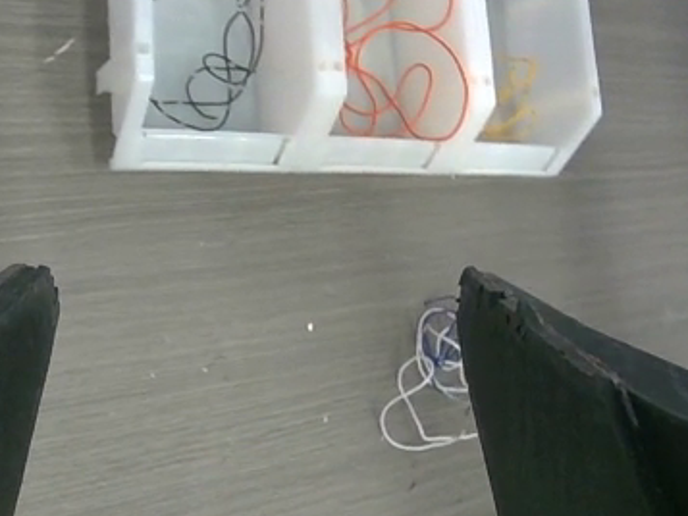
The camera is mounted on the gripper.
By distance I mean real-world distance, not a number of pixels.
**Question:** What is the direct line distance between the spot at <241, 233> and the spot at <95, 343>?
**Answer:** 11.7 cm

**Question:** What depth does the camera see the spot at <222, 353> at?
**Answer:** 48.1 cm

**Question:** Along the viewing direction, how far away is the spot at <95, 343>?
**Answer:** 43.6 cm

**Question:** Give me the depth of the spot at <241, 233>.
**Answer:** 49.4 cm

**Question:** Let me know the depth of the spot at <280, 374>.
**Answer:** 50.3 cm

